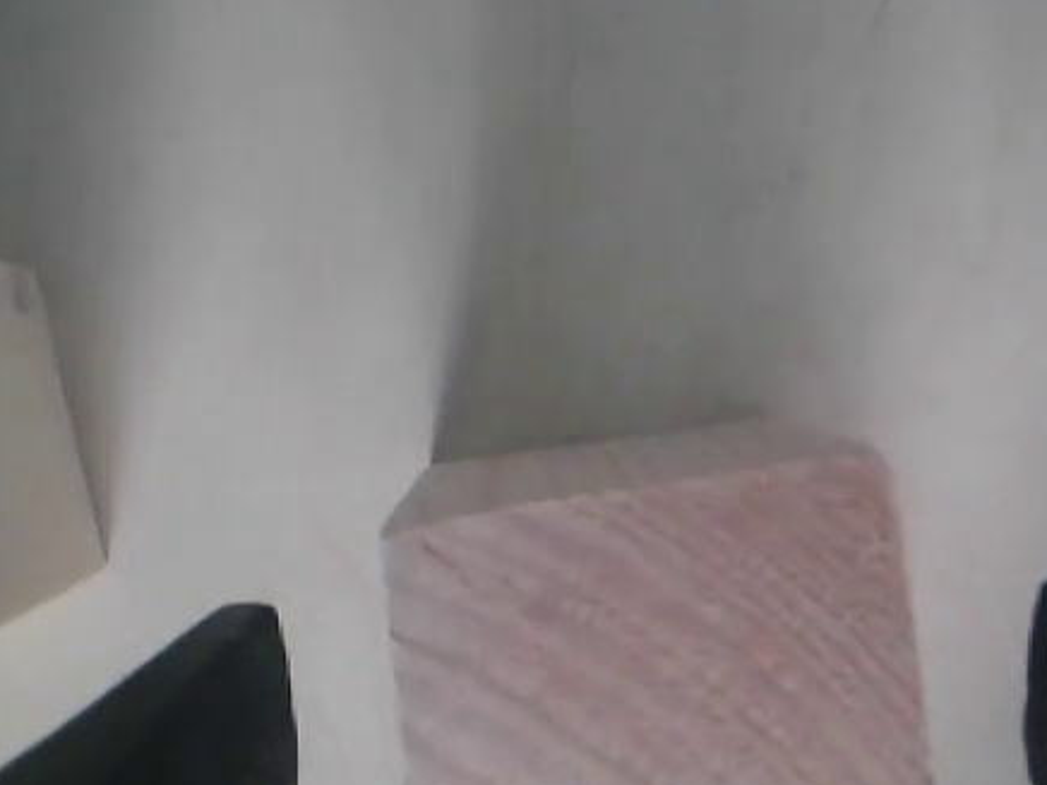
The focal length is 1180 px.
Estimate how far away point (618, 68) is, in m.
0.16
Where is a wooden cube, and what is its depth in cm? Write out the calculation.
Pixel: (656, 666)
Edges: (405, 742), (921, 689)
Apparent size = √((921 - 405)² + (742 - 689)²) = 519 px
Real size ≈ 4.7 cm
Distance from the camera = focal length × real size / apparent size = 1180 × 4.7 / 519 = 10.7 cm
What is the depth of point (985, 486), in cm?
16.1
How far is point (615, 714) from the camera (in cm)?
10.8
